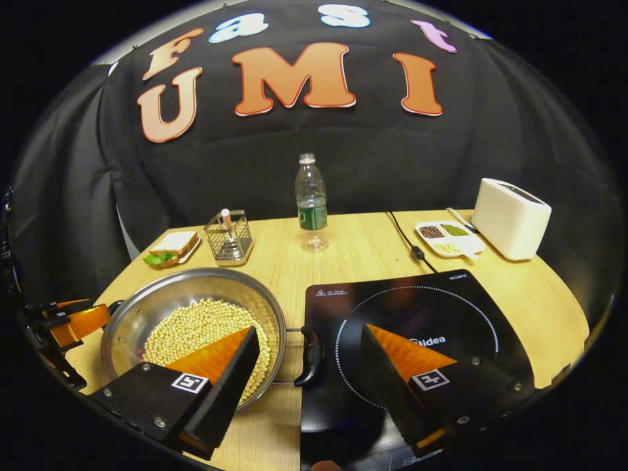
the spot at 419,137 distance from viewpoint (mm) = 568
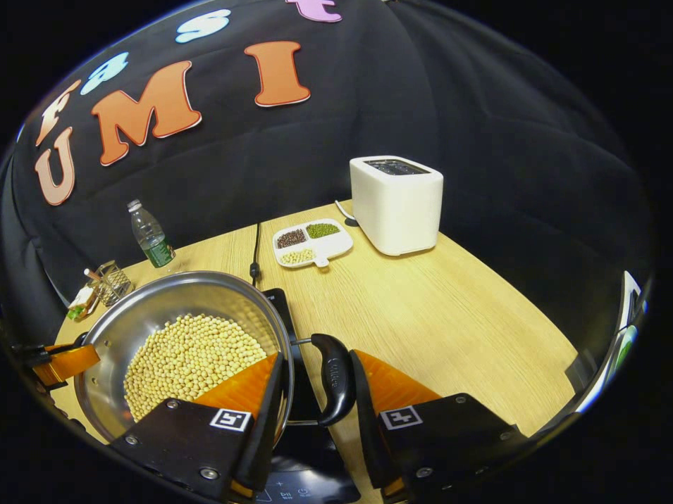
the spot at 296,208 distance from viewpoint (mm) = 720
